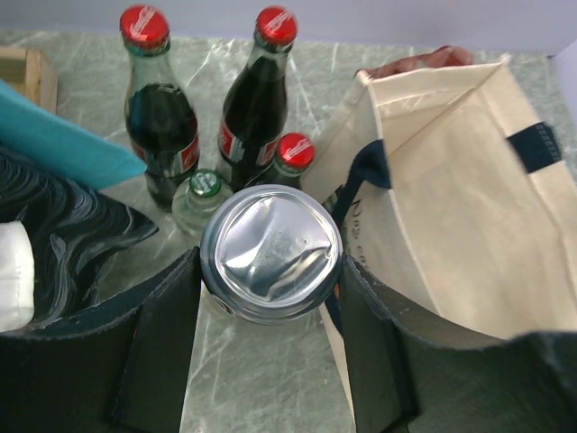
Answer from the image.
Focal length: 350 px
1. Now determine: pixel column 275, row 316 or the green cap at column 200, row 191, which is farther from the camera?
(a) pixel column 275, row 316
(b) the green cap at column 200, row 191
b
2. Given pixel column 423, row 55 and pixel column 462, row 262, return the one farther from the camera.
(a) pixel column 423, row 55
(b) pixel column 462, row 262
a
3. Please tell me the depth of pixel column 488, row 32 as seen from the camera.
(a) 1117 mm
(b) 643 mm
b
4. What's the depth to pixel column 237, row 136?
(a) 325 mm
(b) 483 mm
a
5. Find the depth of pixel column 148, row 164.
(a) 326 mm
(b) 171 mm
(c) 90 mm
(d) 621 mm
a
6. Along the viewing direction, how far away is pixel column 18, row 52?
(a) 417 mm
(b) 194 mm
a
